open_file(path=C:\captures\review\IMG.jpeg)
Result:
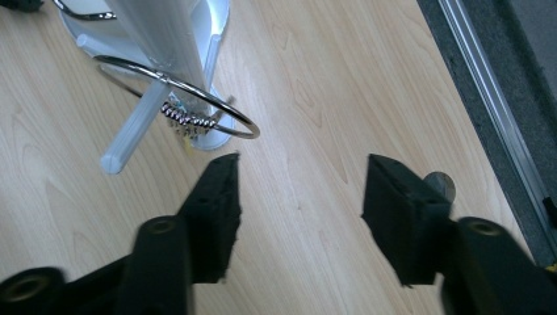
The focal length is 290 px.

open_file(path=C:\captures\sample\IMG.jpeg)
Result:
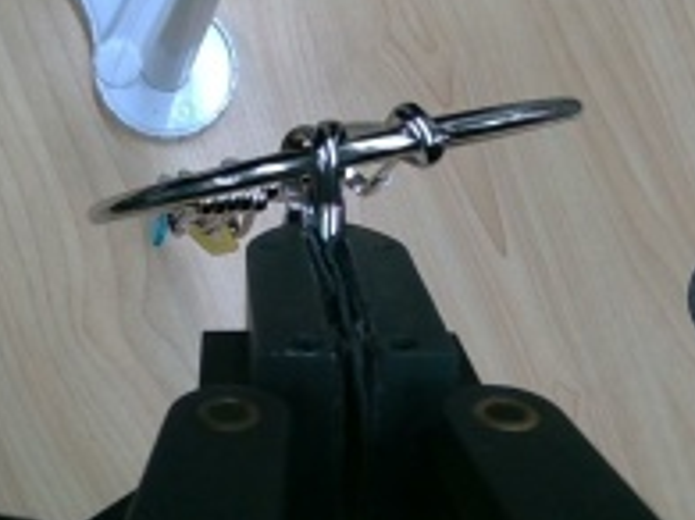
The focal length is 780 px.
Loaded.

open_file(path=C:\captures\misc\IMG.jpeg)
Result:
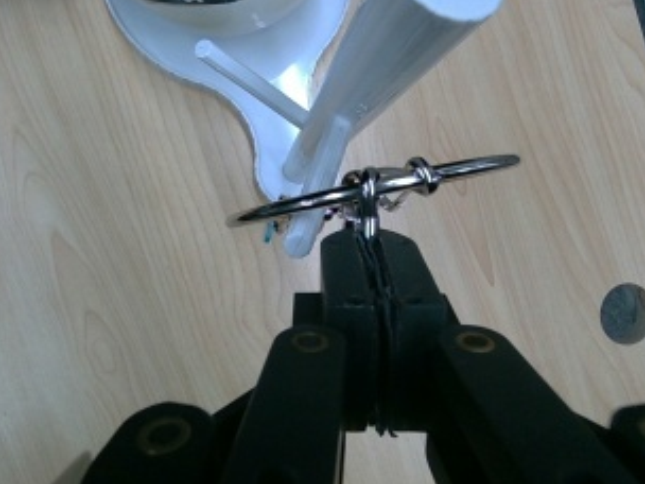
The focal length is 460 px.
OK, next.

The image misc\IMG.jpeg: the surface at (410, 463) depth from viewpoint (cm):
34.4
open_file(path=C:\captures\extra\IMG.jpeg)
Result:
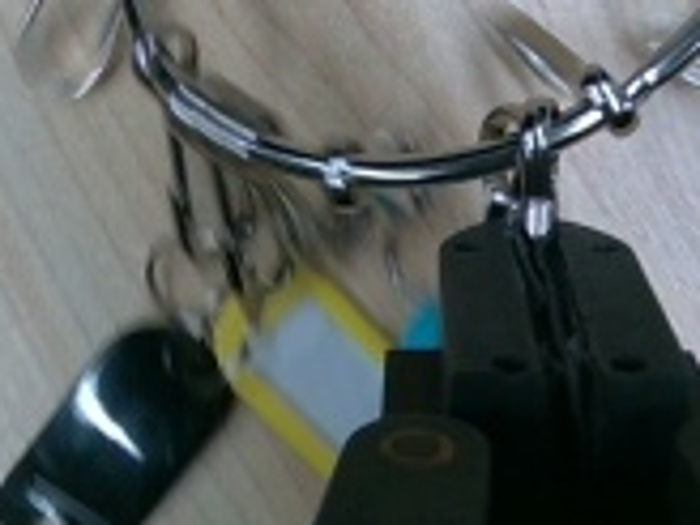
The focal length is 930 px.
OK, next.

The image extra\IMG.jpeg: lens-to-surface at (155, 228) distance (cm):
14.7
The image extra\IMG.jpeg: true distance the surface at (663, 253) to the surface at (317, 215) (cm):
5.5
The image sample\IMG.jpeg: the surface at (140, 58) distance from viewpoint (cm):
29.4
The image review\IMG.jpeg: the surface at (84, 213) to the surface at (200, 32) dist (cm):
21.7
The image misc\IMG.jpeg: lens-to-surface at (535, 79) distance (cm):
35.0
